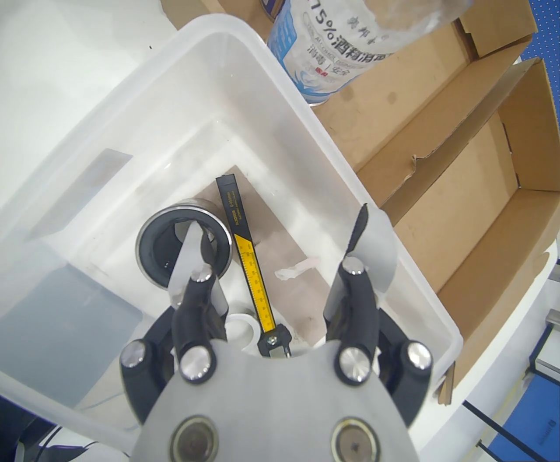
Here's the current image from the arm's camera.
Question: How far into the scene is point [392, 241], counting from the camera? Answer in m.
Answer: Its depth is about 0.090 m.

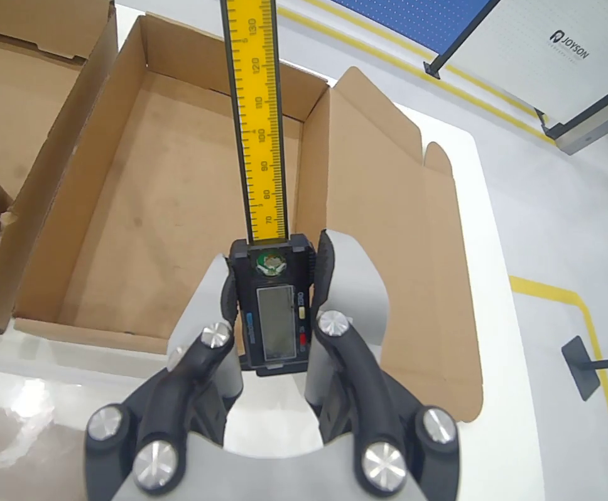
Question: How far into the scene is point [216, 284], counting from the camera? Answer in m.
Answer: Its depth is about 0.108 m.

